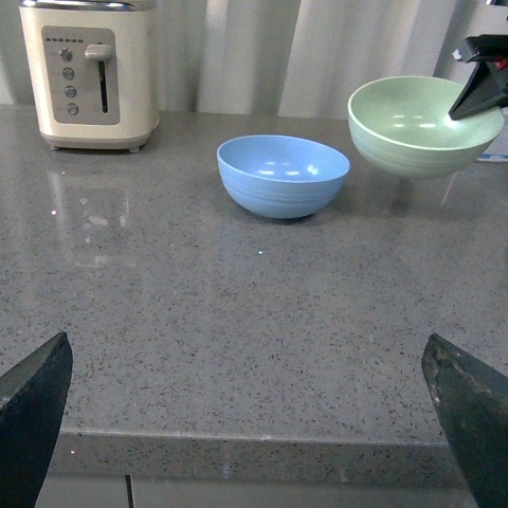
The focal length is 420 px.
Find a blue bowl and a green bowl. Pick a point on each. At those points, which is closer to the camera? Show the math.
Blue bowl: pixel (285, 187), depth ≈ 37.6 cm
Green bowl: pixel (402, 129), depth ≈ 47.6 cm
Depths: 37.6 < 47.6
Closer to the camera: blue bowl
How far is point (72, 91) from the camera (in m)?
0.516
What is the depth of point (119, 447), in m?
0.225
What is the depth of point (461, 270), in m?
0.368
